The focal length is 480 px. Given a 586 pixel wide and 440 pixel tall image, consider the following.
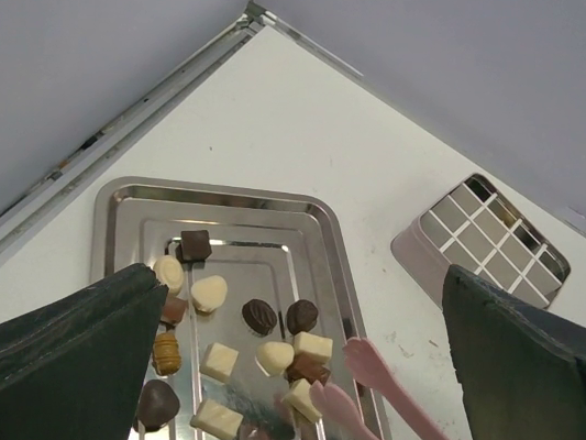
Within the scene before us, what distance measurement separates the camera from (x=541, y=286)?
0.57 metres

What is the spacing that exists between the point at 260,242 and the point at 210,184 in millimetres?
86

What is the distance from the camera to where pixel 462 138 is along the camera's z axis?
0.76 meters

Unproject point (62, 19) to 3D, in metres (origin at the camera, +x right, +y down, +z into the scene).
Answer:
(-0.179, -0.156, 0.374)

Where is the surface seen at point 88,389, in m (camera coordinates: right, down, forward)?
(-0.045, 0.037, 0.105)

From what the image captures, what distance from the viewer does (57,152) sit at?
49.8 cm

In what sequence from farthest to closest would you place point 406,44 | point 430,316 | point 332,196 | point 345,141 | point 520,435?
point 406,44 → point 345,141 → point 332,196 → point 430,316 → point 520,435

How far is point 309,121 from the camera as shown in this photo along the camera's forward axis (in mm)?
651

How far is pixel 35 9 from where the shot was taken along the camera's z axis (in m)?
0.34

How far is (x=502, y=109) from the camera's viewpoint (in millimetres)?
716

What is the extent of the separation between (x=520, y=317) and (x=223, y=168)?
47.4cm

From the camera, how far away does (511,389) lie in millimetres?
93

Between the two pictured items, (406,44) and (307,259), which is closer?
(307,259)

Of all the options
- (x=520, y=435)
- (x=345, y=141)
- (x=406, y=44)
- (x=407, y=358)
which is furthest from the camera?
(x=406, y=44)

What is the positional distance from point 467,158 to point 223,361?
0.54 meters

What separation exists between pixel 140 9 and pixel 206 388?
364 mm

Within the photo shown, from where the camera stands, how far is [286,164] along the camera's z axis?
587 millimetres

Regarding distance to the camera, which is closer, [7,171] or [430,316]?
[7,171]

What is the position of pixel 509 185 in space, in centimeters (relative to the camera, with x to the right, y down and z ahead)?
(35.9, -5.7, 76.9)

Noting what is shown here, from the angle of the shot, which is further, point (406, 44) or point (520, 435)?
point (406, 44)

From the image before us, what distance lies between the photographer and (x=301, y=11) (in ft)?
2.46

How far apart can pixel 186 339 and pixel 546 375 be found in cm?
37.6

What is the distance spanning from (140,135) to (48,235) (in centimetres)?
15.4
